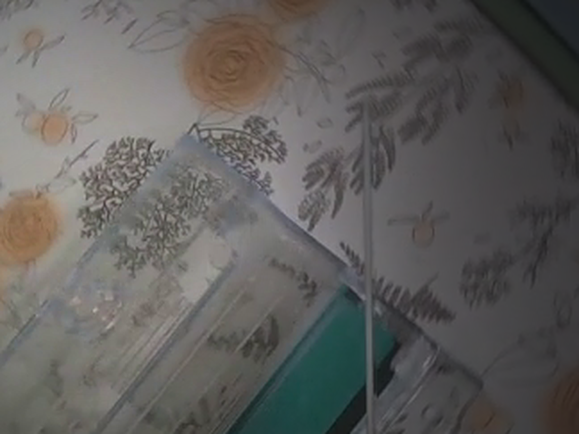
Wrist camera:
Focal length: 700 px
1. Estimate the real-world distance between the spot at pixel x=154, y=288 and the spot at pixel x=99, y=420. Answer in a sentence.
From the spot at pixel x=154, y=288 to the spot at pixel x=99, y=420 it is 5.2 centimetres.
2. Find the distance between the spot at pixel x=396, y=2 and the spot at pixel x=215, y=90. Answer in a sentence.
distance from the spot at pixel x=396, y=2 to the spot at pixel x=215, y=90 is roughly 8.0 centimetres
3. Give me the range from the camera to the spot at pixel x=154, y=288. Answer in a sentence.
The scene depth at the spot at pixel x=154, y=288 is 27.0 centimetres.
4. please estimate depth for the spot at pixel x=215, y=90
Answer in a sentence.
Relative to the camera, the spot at pixel x=215, y=90 sits at a depth of 28.5 centimetres.
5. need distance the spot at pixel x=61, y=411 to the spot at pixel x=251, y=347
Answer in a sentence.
The straight-line distance between the spot at pixel x=61, y=411 and the spot at pixel x=251, y=347 is 7.6 centimetres.
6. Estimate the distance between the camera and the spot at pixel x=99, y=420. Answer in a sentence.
Measured from the camera, the spot at pixel x=99, y=420 is 26.3 centimetres away.
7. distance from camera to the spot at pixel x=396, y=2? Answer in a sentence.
The estimated depth of the spot at pixel x=396, y=2 from the camera is 27.8 centimetres.
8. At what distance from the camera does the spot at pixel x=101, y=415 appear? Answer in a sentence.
Seen from the camera, the spot at pixel x=101, y=415 lies at a depth of 26.3 centimetres.
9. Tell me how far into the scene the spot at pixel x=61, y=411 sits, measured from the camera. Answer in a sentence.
The camera sees the spot at pixel x=61, y=411 at a depth of 26.6 centimetres.
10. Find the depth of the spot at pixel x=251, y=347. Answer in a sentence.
In camera coordinates, the spot at pixel x=251, y=347 has a depth of 25.8 centimetres.
